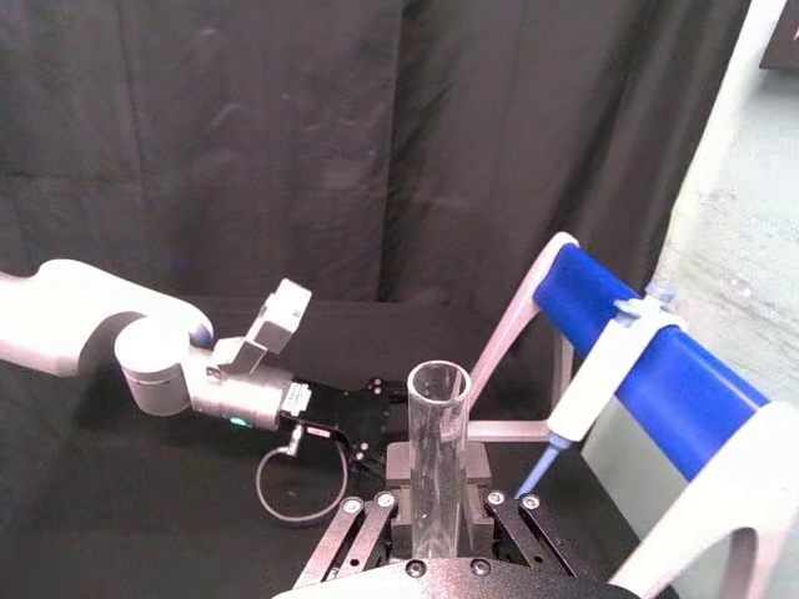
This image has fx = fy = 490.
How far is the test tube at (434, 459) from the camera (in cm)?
16.0
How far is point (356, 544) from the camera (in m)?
0.14
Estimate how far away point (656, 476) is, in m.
0.89
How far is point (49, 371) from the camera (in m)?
0.43
